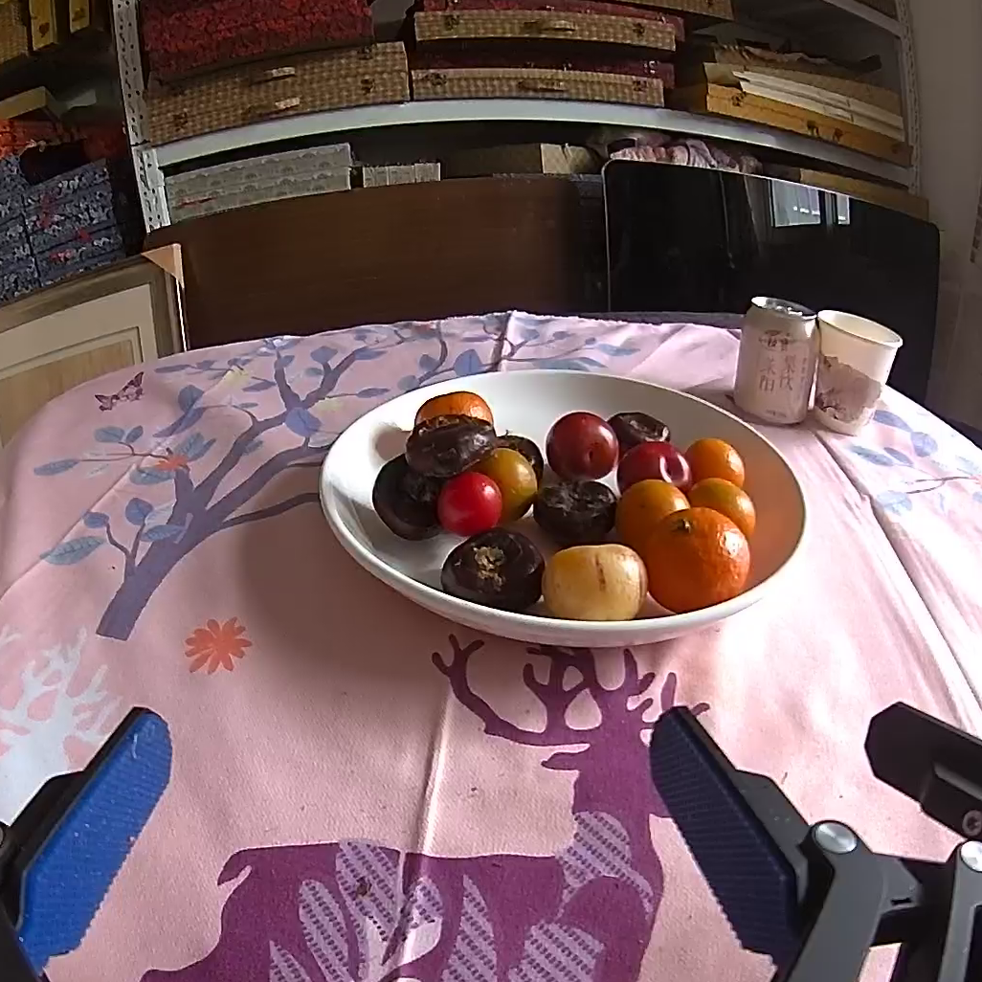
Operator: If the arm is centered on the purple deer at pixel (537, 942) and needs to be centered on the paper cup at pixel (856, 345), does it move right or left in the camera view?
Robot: right
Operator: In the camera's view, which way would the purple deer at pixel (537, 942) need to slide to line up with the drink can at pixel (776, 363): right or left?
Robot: right
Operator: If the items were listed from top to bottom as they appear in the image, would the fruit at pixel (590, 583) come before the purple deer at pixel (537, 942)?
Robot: yes
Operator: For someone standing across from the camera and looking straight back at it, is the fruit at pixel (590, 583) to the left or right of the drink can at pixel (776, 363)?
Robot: right
